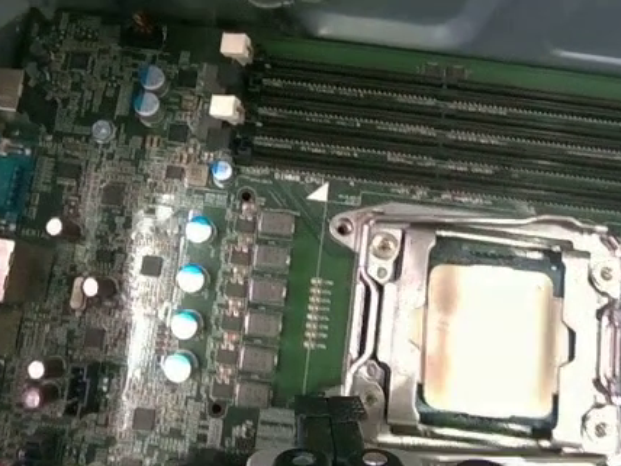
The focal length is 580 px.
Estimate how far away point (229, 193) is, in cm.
18.9
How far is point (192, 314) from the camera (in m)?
0.177
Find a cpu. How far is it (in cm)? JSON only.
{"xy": [491, 331], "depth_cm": 17.4}
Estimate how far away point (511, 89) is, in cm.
19.3
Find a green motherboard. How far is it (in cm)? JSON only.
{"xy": [108, 266], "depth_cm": 18.5}
